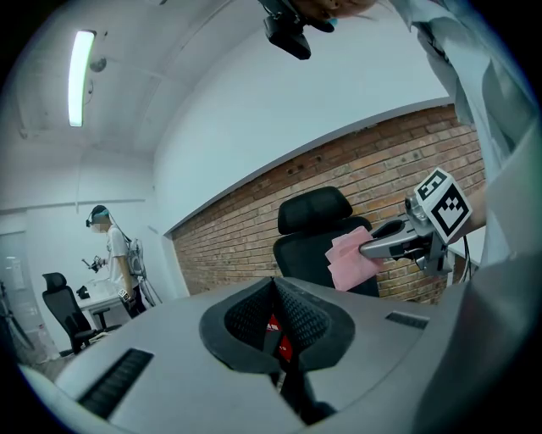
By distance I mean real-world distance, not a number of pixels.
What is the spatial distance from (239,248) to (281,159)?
2.640 feet

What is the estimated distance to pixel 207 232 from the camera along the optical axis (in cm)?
134.2

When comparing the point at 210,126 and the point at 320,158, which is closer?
the point at 320,158

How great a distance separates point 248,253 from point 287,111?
107.5 cm

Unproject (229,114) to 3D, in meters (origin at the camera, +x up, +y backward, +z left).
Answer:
(0.866, -0.910, 0.355)

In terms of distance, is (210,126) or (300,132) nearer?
(300,132)

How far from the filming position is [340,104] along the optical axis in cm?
50.1

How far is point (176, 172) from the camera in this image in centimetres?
148.3

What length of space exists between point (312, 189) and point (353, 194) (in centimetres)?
23.0

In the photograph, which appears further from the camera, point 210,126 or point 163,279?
point 163,279

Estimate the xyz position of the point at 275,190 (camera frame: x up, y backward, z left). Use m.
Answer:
(0.160, -0.861, -0.038)

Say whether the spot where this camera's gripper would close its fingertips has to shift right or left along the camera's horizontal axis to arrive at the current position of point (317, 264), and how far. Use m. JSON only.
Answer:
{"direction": "right", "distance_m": 0.231}

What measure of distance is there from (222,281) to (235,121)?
1.580 meters

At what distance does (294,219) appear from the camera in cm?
62.3

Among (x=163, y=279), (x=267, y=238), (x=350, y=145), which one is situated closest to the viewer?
(x=350, y=145)

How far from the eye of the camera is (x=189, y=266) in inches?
68.98

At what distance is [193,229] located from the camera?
5.051 feet

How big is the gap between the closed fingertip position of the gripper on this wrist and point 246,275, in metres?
1.091

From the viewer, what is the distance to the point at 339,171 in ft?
2.095

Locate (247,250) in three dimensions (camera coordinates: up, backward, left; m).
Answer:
(-0.308, -1.029, 0.187)

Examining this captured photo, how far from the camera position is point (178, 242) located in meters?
1.931

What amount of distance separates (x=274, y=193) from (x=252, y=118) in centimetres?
57.9

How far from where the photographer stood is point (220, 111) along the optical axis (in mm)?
969

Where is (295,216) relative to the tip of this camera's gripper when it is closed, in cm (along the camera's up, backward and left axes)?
(3.9, -51.2, -11.6)

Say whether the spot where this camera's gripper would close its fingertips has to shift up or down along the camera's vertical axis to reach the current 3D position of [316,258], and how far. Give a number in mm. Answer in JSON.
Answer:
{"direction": "down", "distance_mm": 174}

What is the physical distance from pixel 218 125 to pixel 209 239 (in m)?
1.179

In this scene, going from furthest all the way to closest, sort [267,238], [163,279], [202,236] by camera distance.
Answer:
[163,279], [202,236], [267,238]
